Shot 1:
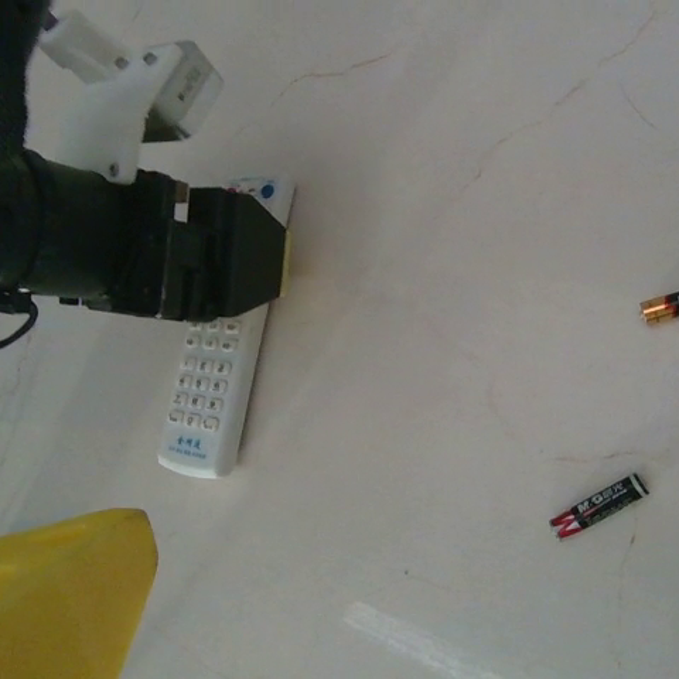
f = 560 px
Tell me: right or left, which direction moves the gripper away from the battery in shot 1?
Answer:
left
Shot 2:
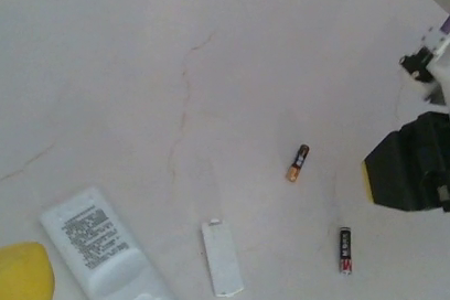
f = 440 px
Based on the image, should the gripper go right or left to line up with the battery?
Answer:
right
